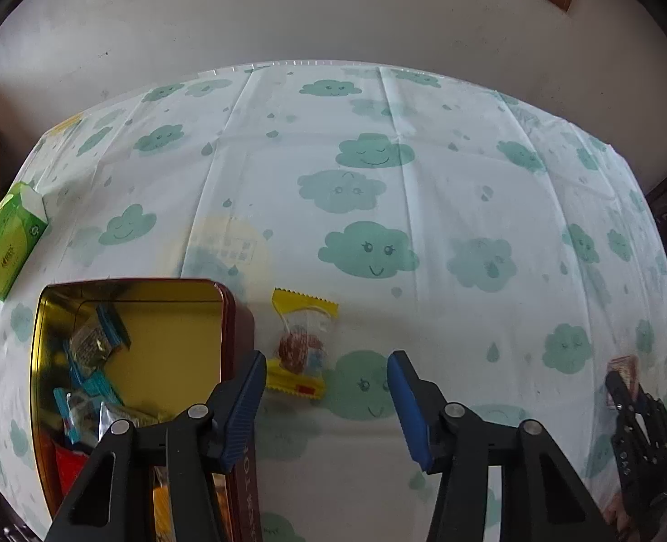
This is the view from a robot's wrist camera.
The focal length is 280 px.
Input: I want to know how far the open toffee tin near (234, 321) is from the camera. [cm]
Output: Depth: 13.3 cm.
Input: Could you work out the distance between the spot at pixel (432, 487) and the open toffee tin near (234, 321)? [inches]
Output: Straight line: 6.4 in.
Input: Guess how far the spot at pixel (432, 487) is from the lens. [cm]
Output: The camera is 13.4 cm from the spot at pixel (432, 487).
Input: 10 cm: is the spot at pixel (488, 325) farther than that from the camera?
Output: yes
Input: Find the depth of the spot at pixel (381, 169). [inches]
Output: 8.9 in, roughly.
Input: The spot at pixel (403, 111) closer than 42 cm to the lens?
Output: yes
